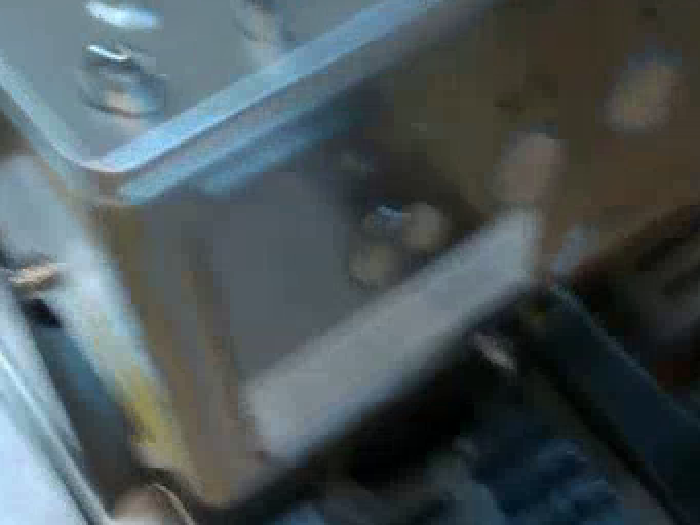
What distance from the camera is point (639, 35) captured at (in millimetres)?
228

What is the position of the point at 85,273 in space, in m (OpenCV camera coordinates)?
(-0.045, 0.002, 0.213)

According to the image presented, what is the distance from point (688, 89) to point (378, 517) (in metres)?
0.215

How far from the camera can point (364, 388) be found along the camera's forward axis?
0.844 ft

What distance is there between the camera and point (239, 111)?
17.6 centimetres

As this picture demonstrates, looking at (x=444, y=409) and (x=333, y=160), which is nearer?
(x=333, y=160)

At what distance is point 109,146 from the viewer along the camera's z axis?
173mm

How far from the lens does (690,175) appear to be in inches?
11.16

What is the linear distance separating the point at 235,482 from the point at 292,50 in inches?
4.04

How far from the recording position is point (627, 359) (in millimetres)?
290

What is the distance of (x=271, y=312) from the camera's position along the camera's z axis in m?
0.217

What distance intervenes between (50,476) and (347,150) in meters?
0.283

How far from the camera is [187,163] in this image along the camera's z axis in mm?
178

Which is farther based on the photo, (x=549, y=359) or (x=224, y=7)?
(x=549, y=359)

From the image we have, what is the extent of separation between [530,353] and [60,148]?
153mm

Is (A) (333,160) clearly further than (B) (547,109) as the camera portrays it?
No

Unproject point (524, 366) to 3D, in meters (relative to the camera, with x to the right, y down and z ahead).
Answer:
(0.042, 0.025, 0.299)

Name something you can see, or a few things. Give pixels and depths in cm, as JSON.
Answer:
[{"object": "machine", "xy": [350, 89], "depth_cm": 18.7}, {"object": "handle", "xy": [639, 435], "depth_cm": 27.7}]
